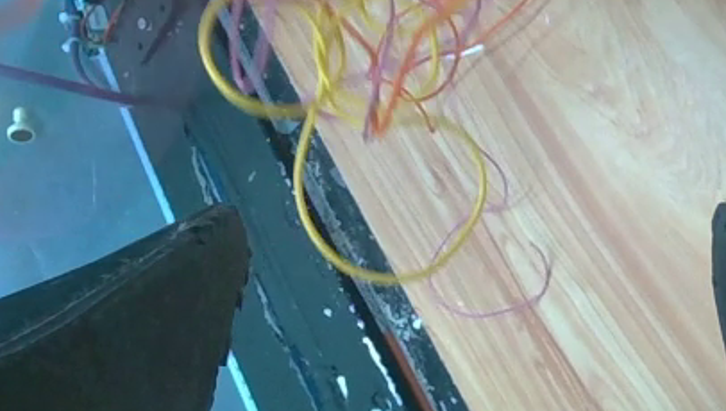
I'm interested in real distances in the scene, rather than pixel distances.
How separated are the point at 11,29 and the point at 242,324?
0.43 m

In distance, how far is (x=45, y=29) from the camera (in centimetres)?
71.4

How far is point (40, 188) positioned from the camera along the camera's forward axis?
74.6cm

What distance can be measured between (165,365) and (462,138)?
278 millimetres

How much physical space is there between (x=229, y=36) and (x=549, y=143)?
262mm

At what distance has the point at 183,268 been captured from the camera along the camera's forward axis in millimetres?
129

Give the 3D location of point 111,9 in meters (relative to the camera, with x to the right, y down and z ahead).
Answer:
(-0.191, -0.154, 0.626)

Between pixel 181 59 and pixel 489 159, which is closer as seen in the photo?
pixel 489 159

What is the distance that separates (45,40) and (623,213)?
573 millimetres

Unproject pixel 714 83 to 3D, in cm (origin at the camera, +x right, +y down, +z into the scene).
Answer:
(14.0, -4.8, 28.5)

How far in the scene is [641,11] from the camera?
30.5cm

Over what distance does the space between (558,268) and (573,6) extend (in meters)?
0.12

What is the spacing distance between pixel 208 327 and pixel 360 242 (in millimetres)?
311

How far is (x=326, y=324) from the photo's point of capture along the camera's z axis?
0.47m

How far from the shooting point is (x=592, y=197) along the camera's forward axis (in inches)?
13.07

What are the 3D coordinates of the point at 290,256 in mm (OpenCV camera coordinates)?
(-42, 30, 492)

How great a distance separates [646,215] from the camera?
0.31m

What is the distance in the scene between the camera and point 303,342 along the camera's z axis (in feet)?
1.60

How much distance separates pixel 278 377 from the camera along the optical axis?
503mm
